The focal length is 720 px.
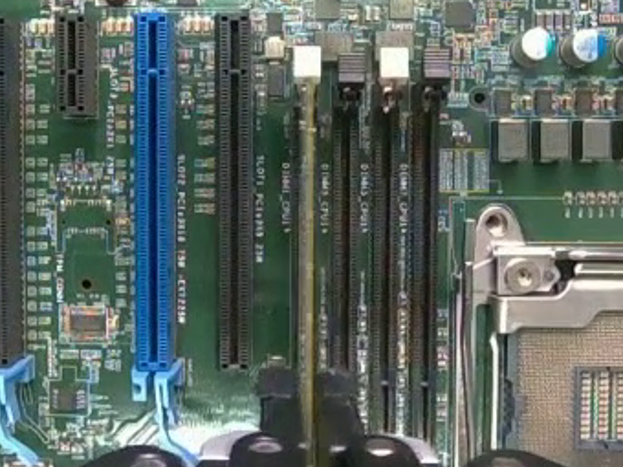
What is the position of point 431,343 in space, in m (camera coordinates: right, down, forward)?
(0.031, 0.028, 0.194)

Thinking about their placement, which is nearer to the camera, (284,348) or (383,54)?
(383,54)

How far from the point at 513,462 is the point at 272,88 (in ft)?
0.367

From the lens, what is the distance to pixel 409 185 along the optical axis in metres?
0.190

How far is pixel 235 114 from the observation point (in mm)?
183

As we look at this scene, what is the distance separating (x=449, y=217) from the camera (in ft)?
0.632

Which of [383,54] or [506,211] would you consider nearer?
[383,54]

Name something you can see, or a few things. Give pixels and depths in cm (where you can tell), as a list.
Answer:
- ram (305,231)
- processor socket (614,390): 19.8 cm

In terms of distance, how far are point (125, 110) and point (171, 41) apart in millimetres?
22

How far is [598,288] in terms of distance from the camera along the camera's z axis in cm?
19.1

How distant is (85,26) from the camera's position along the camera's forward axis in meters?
0.176

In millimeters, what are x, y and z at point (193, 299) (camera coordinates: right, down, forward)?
(-32, 17, 193)

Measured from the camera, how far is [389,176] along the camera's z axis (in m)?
0.189

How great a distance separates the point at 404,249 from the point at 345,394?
0.187 feet

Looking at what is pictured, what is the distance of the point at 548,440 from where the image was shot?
19.8cm

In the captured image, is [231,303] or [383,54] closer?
[383,54]

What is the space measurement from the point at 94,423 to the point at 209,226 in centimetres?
6.2

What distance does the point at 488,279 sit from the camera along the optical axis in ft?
0.634
